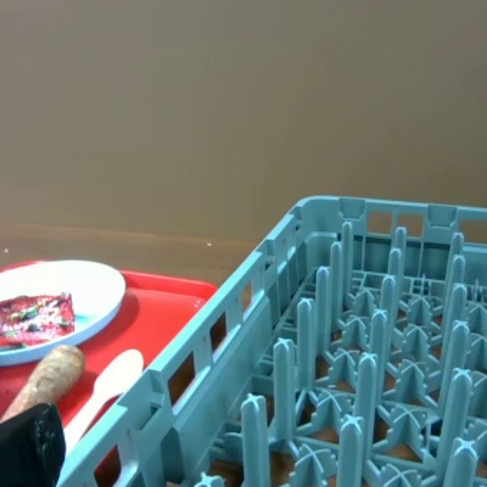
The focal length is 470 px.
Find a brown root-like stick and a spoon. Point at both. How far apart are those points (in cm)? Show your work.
Brown root-like stick: pixel (52, 379), depth ≈ 36.0 cm
Spoon: pixel (112, 381), depth ≈ 37.9 cm
Offset in the image plane ≈ 4.0 cm
Depth offset = 37.9 - 36.0 = 1.9 cm
Distance = sqrt(offset in the image plane^2 + depth offset^2) = sqrt(4.0^2 + 1.9^2) = 4.4 cm
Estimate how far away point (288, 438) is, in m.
0.317
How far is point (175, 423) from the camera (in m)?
0.275
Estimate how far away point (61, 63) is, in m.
0.623
